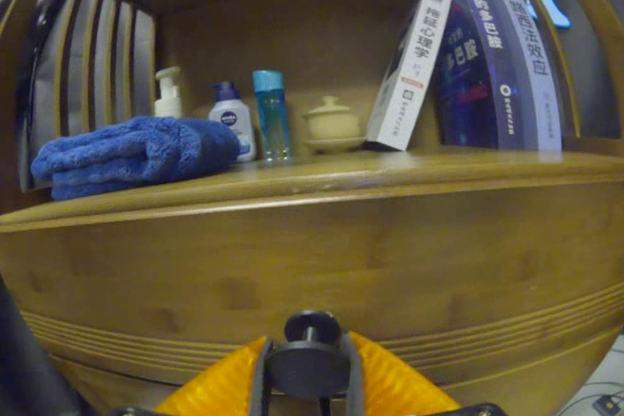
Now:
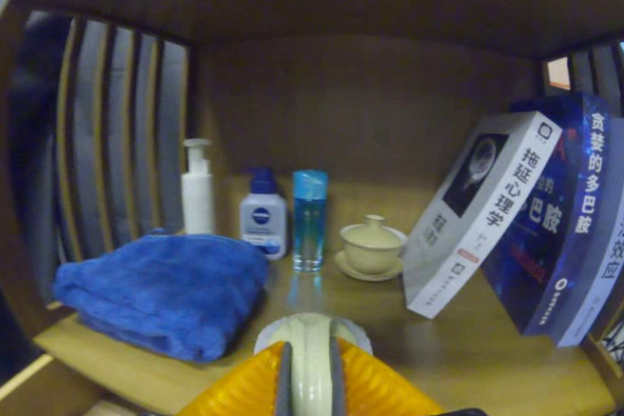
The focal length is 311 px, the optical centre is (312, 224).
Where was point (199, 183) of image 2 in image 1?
[170, 104]
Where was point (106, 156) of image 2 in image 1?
[94, 75]
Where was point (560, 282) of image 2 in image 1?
[503, 88]
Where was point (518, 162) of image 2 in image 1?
[424, 15]
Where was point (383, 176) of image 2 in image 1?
[331, 83]
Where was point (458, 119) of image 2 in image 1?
[382, 32]
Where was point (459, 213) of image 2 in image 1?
[396, 69]
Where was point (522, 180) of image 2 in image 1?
[432, 25]
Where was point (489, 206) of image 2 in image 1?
[412, 44]
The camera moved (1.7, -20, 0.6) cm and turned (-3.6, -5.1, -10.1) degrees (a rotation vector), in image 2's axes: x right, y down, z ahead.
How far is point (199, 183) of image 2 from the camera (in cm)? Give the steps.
In image 1: (170, 104)
Lens distortion: too large to triangulate
Estimated depth: about 40.5 cm
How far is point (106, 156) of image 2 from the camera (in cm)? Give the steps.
In image 1: (94, 75)
Lens distortion: too large to triangulate
Estimated depth: about 28.8 cm
